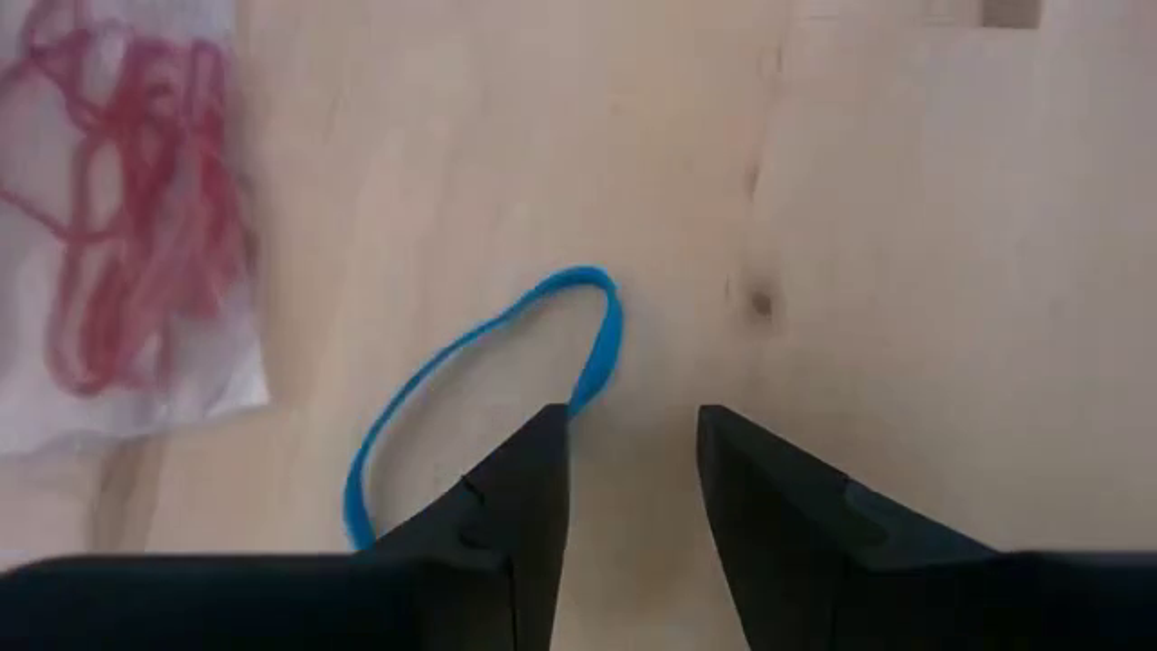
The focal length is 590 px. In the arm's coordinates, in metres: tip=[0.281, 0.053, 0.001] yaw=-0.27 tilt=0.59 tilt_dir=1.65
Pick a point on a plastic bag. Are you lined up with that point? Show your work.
Plastic bag: at (131, 349)
Going straight down, the gripper lands at: (640, 434)
Gap right in the image ~ -0.126 m
Gap up in the image ~ 0.021 m
Image right, in the arm's axes = (cos(yaw), sin(yaw)) = (cos(-0.27), sin(-0.27)) = (0.964, -0.267)
Image up, in the arm's axes = (-sin(yaw), cos(yaw)) = (0.267, 0.964)
Move = gap right * image right + gap up * image up = -0.126 * (0.964, -0.267) + 0.021 * (0.267, 0.964) = (-0.116, 0.054) m
Goal = tip + move = (0.281, 0.053) + (-0.116, 0.054) = (0.165, 0.107) m
Length of the move = sqrt((-0.116)**2 + 0.054**2) = 0.128 m
Lined up (within 0.02 m)? 0.128 >= 0.02, so no
